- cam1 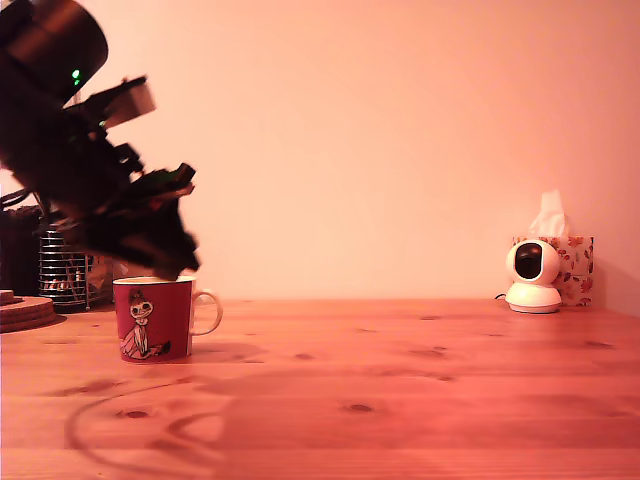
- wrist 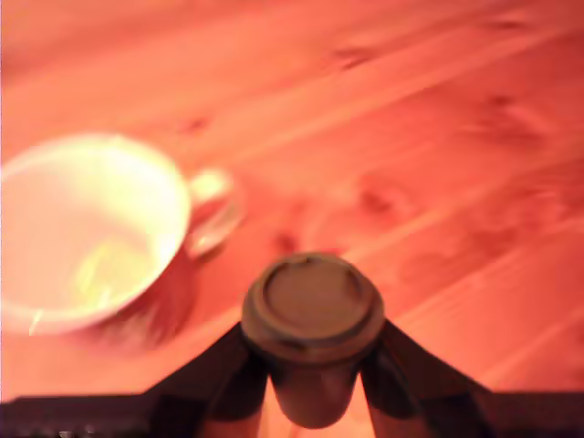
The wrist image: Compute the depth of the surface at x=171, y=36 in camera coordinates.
34.1 centimeters.
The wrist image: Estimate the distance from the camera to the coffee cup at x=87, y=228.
21.1 centimeters.
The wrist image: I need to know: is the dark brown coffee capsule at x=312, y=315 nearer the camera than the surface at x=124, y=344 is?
Yep.
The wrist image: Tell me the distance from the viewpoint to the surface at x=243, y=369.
9.1 centimeters.
